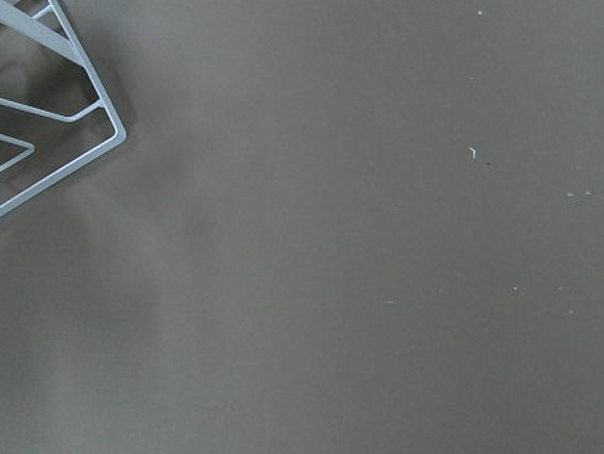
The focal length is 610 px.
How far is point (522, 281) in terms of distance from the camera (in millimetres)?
371

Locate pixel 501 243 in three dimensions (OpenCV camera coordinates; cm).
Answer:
(12.0, 1.0, 37.3)

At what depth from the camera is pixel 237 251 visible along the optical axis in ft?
1.298

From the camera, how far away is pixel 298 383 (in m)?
0.388

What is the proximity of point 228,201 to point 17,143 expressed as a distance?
0.141 metres

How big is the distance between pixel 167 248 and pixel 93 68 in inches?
5.32

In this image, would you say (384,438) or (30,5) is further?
(30,5)

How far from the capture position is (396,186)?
0.382 m

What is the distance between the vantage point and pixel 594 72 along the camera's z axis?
1.204 feet

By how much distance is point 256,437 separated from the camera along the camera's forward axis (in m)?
0.391

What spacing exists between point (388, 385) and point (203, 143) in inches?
7.60

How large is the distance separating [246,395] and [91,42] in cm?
26.1

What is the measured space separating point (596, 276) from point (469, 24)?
6.66 inches

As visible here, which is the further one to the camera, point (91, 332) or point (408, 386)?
point (91, 332)

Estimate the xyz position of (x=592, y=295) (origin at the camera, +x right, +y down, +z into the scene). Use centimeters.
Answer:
(17.0, 4.0, 36.5)

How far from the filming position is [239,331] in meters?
0.394

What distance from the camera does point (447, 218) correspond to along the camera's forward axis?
37.7cm

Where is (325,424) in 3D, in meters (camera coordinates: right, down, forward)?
(0.014, 0.122, 0.385)

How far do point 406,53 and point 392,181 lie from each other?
82mm

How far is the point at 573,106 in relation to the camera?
368 mm
